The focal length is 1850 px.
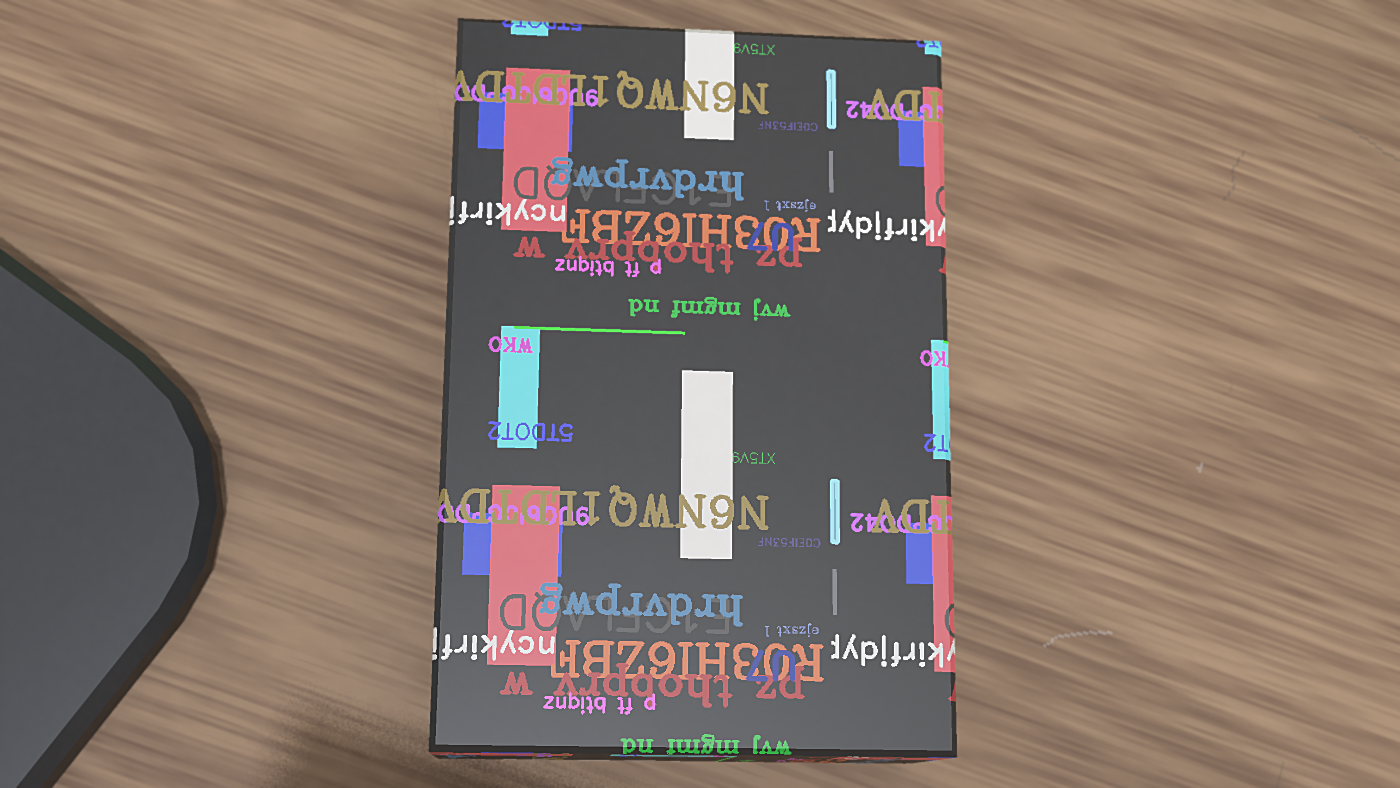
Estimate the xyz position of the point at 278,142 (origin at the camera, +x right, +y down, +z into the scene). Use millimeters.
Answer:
(-60, -36, 266)

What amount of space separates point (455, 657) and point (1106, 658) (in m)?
0.10

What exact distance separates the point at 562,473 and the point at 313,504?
4.5 centimetres

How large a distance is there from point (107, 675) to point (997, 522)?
0.12 metres

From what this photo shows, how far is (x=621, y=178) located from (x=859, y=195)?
0.03m

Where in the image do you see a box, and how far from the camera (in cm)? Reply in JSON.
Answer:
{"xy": [694, 400], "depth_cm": 23.3}

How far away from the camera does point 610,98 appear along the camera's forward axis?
24.1 centimetres

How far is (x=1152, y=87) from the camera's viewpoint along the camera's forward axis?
0.922 ft

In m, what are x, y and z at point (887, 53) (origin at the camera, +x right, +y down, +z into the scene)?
(0.025, -0.045, 0.246)

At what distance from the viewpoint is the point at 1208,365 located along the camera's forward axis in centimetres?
27.2

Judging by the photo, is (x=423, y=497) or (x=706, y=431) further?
(x=423, y=497)

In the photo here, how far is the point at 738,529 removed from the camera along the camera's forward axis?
0.753 ft

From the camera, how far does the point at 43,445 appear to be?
24.3cm

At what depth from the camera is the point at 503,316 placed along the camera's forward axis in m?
0.23

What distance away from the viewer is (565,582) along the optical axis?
22.6 centimetres

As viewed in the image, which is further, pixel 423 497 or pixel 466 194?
pixel 423 497

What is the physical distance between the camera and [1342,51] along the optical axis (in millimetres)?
286
